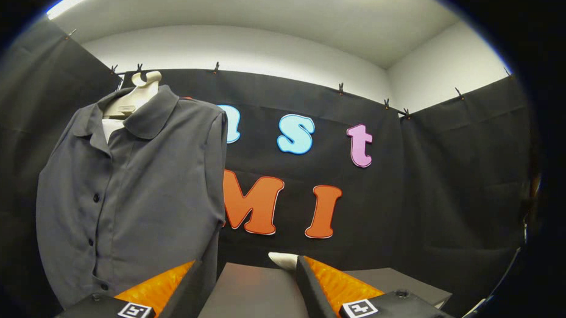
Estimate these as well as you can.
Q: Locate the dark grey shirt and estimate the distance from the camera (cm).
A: 136,197, 25 cm
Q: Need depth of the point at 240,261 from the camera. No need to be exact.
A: It's roughly 85 cm from the lens.
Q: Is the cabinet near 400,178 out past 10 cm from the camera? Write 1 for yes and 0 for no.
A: This photo doesn't show any cabinet.
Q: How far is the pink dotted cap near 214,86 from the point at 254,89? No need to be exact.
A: There isn't a pink dotted cap in this view.
